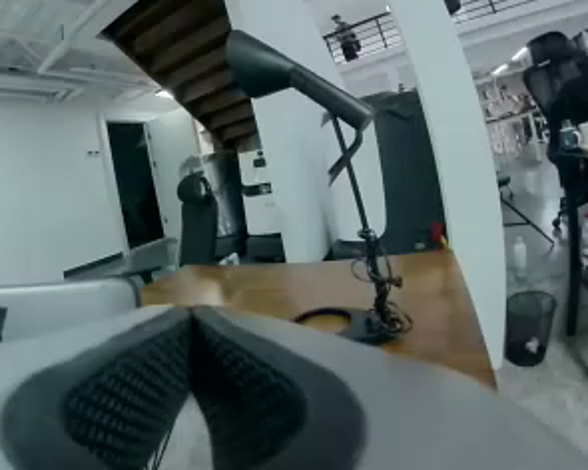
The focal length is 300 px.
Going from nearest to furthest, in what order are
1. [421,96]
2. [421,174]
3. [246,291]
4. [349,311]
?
[349,311] < [246,291] < [421,96] < [421,174]

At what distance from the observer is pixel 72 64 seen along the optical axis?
95.46 inches

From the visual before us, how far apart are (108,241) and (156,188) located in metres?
1.03

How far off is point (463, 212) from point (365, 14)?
23.486ft

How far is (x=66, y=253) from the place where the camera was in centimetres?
304.3

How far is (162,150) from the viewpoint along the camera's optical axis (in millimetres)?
3804

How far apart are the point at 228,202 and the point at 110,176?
200.2 centimetres

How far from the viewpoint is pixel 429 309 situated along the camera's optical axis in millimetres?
675

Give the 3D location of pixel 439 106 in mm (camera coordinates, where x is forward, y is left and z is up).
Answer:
(1160, -610, 476)

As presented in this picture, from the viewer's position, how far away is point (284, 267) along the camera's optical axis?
1.08 meters

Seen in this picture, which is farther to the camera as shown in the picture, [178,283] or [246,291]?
[178,283]

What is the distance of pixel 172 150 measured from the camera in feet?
12.43

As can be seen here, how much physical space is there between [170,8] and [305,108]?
153.5 centimetres

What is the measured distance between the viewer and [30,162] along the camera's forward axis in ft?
8.39

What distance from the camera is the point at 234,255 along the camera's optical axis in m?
2.42

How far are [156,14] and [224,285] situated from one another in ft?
8.35

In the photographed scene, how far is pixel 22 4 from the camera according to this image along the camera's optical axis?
51.95 inches

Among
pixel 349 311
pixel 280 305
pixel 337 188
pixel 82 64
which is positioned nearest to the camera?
pixel 349 311

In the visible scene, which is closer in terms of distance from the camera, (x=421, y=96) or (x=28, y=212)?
(x=421, y=96)

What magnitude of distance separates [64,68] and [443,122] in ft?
11.77

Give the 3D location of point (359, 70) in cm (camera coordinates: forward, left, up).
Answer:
(669.0, -175.9, 375.7)

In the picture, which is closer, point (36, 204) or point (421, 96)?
point (421, 96)

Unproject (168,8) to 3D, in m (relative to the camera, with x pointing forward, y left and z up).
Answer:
(2.002, 1.003, 1.989)
